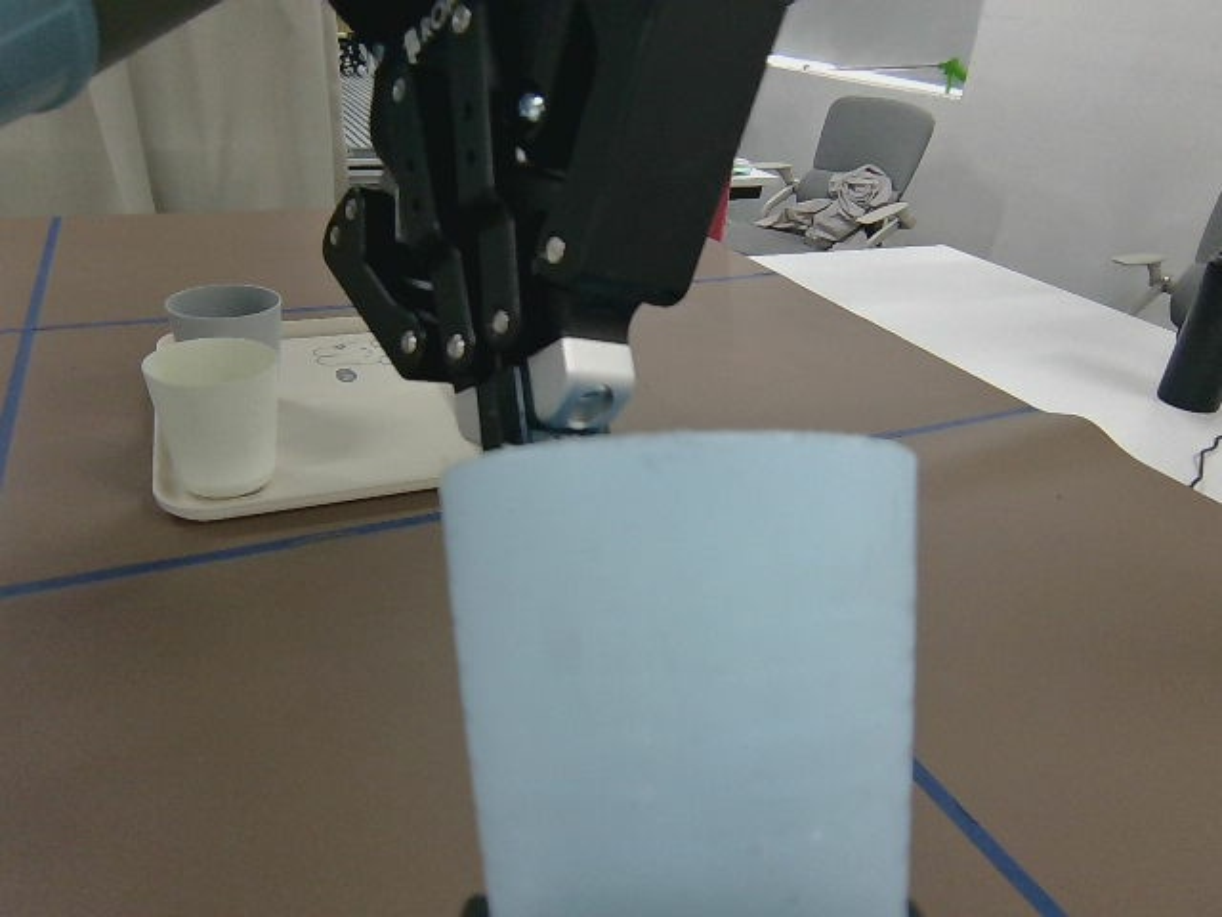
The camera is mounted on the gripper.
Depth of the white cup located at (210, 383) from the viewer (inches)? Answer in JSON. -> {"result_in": 22.0}
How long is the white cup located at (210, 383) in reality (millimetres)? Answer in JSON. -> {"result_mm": 100}
